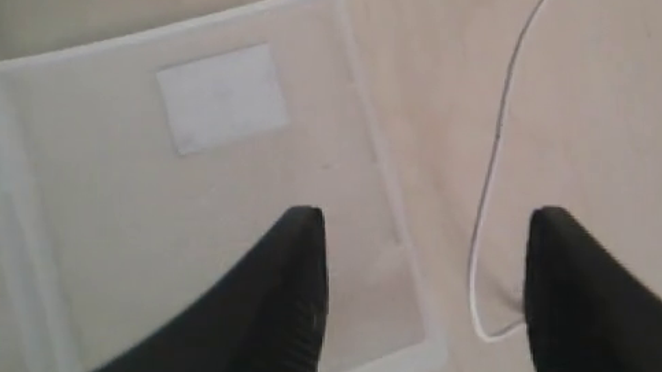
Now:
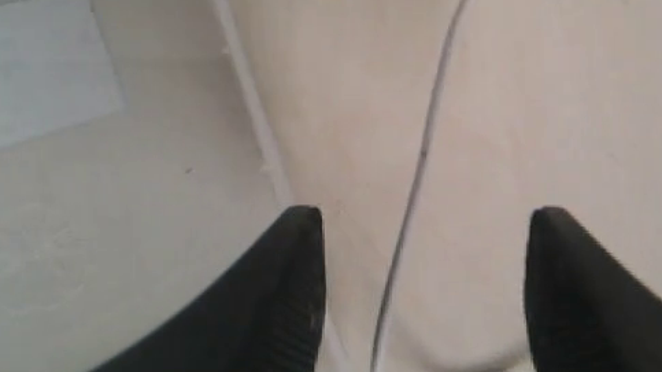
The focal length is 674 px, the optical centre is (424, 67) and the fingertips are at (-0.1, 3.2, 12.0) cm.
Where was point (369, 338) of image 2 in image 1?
[462, 272]
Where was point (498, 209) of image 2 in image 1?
[554, 186]
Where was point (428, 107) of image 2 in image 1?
[498, 112]
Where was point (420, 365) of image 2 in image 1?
[498, 296]
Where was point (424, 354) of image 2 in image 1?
[501, 288]
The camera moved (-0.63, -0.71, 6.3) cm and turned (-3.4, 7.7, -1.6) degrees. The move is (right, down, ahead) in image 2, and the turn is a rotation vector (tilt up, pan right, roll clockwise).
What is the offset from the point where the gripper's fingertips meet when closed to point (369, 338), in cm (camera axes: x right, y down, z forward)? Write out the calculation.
Match in image 1: (462, 272)
Lens distortion: small
With the camera's turn undone = (462, 272) rotated by (3.4, -7.7, 1.6) degrees = (366, 229)
Parallax in y = 229 - 338 = -109 px
Pixels from centre = 229 - 67 = 162 px
Depth = (focal length * move down - pixels from centre * move ahead) / parallax = (674 * (-0.71) - 162 * 6.3) / (-109) = (-478.54 - 1020.6) / (-109) = -1499.14 / (-109) = 13.8 cm
Right of the camera = (x - centre x) * depth / focal length = (369 - 424) * 13.8 / 674 = -1.1 cm
Down from the camera = (y - centre y) * depth / focal length = (338 - 67) * 13.8 / 674 = 5.5 cm
From the fingertips = (right, down, depth) - fingertips = (-1.1, 5.5, 13.8) - (-0.1, 3.2, 12.0) = (-1.0, 2.3, 1.8) cm
Would the fingertips close on that exact spot? no
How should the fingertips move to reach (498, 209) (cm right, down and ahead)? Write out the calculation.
Match in image 1: (554, 186)
Lens distortion: small
With the camera's turn undone = (554, 186) rotated by (3.4, -7.7, 1.6) degrees = (458, 146)
Parallax in y = 146 - 209 = -63 px
Pixels from centre = 146 - 67 = 79 px
Depth = (focal length * move down - pixels from centre * move ahead) / parallax = (674 * (-0.71) - 79 * 6.3) / (-63) = (-478.54 - 497.7) / (-63) = -976.24 / (-63) = 15.5 cm
Right of the camera = (x - centre x) * depth / focal length = (498 - 424) * 15.5 / 674 = 1.7 cm
Down from the camera = (y - centre y) * depth / focal length = (209 - 67) * 15.5 / 674 = 3.3 cm
From the fingertips = (right, down, depth) - fingertips = (1.7, 3.3, 15.5) - (-0.1, 3.2, 12.0) = (1.8, 0.1, 3.5) cm
Would the fingertips close on that exact spot? no
